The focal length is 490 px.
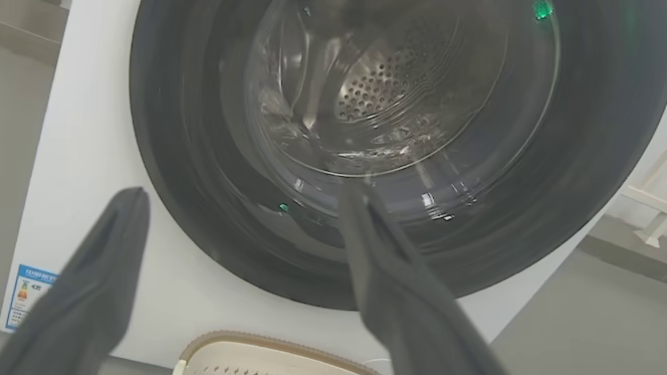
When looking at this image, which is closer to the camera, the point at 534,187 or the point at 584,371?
the point at 534,187

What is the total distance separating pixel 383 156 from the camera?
55.8 cm

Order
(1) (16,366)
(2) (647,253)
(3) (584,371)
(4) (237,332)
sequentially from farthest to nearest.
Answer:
(2) (647,253)
(3) (584,371)
(4) (237,332)
(1) (16,366)

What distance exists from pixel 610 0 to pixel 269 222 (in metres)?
0.360

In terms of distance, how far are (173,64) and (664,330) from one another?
159.1 centimetres

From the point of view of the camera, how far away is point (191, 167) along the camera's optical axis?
0.444 meters

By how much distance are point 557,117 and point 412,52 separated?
0.494 ft

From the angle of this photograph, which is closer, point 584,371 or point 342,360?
point 342,360

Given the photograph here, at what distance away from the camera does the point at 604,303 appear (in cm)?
147.8

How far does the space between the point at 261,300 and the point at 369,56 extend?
0.300 metres

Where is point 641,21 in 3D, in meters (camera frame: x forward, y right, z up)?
(0.441, 0.258, 0.140)

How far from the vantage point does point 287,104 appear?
0.490 meters

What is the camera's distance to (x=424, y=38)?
0.486 meters

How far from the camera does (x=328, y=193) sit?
542 mm

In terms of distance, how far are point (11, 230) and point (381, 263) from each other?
2.566 feet

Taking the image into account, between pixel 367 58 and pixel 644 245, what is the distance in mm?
1658

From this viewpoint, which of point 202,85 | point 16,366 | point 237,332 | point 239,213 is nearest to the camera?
point 16,366

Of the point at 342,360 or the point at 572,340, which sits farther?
the point at 572,340

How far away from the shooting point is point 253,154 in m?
0.482

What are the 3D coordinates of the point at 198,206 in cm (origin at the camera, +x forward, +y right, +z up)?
(46.6, -12.9, -2.0)

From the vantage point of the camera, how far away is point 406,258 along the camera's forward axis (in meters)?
0.085

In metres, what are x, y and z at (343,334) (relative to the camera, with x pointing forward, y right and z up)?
(0.639, 0.010, -0.183)

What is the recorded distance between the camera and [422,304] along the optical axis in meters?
0.078
